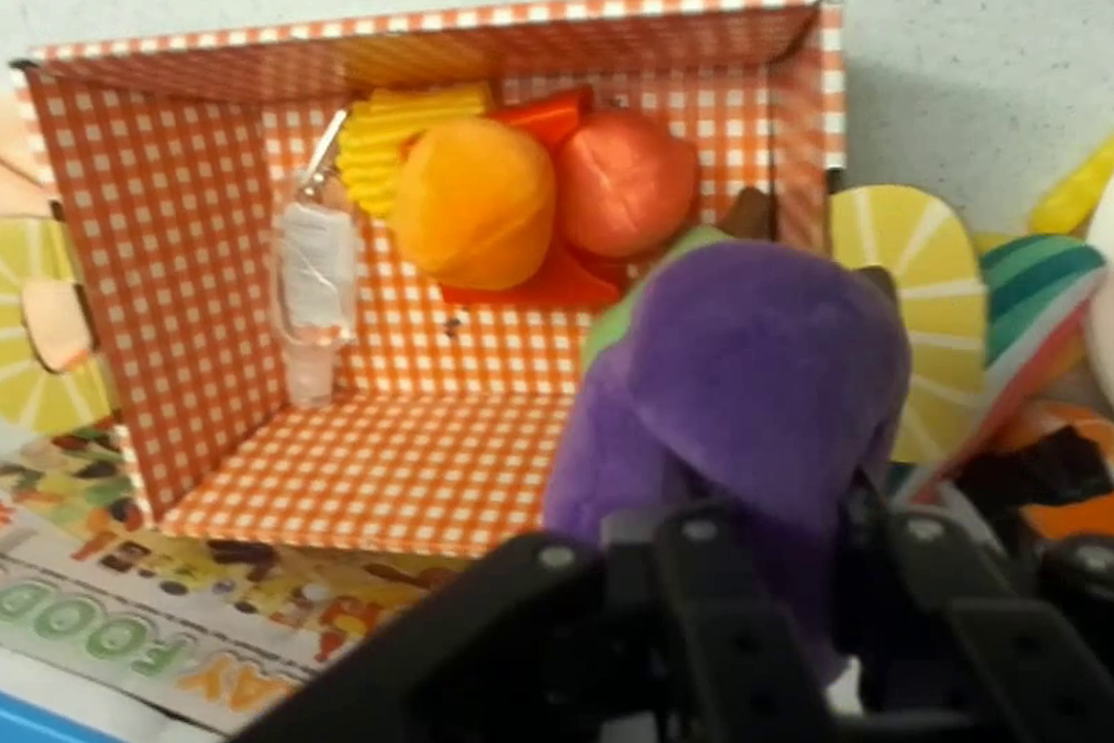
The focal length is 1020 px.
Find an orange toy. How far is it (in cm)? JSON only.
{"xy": [470, 219], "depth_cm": 31.4}
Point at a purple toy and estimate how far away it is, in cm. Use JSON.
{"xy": [740, 397], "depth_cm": 14.8}
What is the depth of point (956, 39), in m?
0.343
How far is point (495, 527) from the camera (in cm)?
36.1
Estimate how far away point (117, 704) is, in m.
0.335
